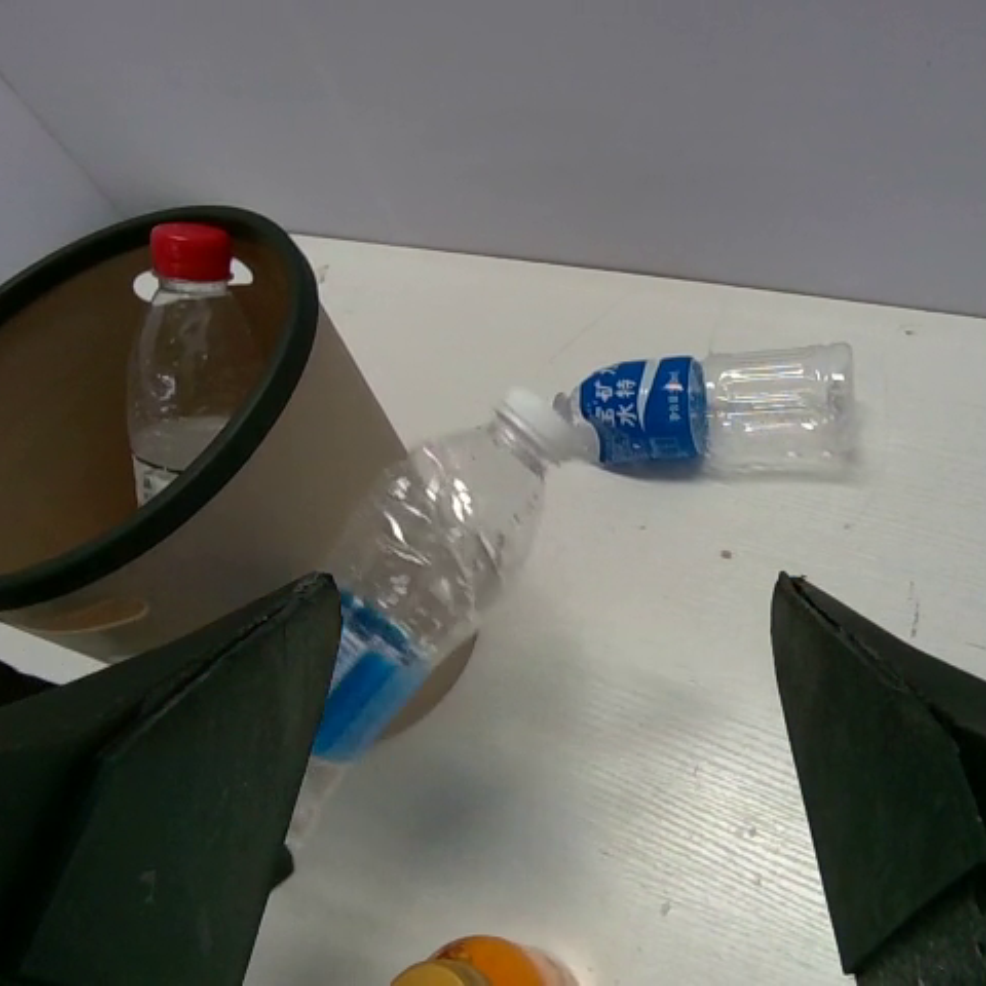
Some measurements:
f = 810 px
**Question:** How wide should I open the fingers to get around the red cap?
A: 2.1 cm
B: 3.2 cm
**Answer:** B

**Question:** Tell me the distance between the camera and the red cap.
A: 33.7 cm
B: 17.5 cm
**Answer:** A

